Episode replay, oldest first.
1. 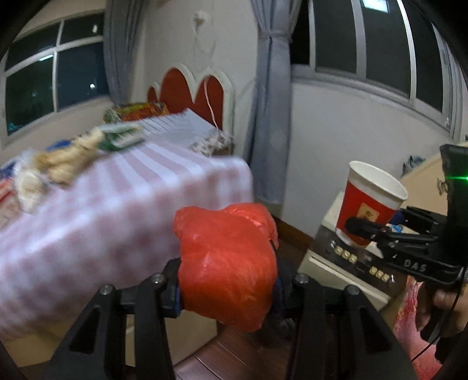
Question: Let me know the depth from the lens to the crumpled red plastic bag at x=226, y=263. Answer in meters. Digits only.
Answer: 0.084

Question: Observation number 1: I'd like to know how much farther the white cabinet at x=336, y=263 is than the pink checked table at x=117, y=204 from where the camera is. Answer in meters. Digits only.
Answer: 0.431

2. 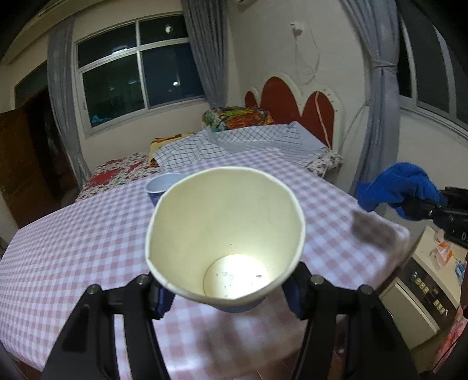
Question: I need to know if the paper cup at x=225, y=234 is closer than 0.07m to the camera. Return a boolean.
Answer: False

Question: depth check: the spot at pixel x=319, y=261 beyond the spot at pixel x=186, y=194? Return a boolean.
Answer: True

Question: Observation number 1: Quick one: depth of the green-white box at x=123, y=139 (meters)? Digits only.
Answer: 0.236

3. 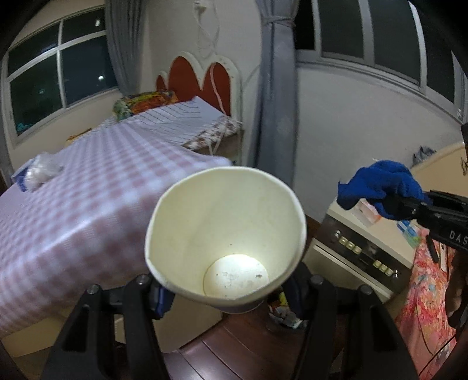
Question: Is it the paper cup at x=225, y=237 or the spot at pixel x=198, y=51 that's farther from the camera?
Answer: spot at pixel x=198, y=51

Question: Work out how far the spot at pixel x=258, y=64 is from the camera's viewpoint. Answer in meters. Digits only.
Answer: 0.802

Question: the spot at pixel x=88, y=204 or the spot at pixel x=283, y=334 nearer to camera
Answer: spot at pixel x=88, y=204

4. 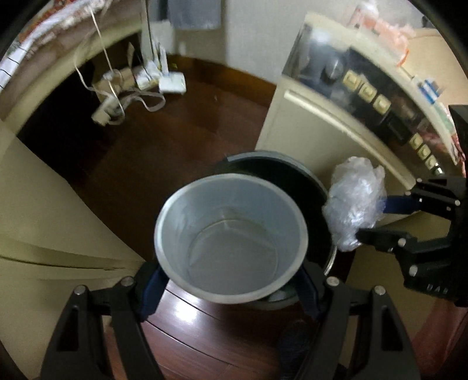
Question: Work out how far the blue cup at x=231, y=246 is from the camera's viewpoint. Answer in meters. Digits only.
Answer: 0.125

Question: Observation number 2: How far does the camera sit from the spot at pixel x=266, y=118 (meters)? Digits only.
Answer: 1.550

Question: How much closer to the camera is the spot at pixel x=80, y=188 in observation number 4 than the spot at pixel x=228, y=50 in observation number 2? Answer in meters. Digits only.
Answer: 1.291

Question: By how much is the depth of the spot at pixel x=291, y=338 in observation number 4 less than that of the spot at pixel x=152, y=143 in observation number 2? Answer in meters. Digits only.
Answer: 1.156

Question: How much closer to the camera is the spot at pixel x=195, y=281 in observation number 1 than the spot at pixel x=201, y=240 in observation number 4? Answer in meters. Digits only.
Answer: 0.051

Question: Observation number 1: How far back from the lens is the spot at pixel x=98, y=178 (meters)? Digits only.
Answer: 0.174

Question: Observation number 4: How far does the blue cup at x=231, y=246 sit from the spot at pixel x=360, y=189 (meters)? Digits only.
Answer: 0.119

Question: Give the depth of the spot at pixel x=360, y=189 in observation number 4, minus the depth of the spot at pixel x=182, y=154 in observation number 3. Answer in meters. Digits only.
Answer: -0.109

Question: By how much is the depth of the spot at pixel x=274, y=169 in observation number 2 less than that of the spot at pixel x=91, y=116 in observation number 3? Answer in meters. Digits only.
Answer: 1.099

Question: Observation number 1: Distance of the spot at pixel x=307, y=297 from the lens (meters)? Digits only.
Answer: 0.064

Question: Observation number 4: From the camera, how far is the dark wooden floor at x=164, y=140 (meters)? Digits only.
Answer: 0.558

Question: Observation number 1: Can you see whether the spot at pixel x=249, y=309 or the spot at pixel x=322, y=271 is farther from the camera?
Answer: spot at pixel x=322, y=271

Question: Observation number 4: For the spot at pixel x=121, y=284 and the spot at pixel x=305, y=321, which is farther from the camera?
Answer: spot at pixel x=305, y=321

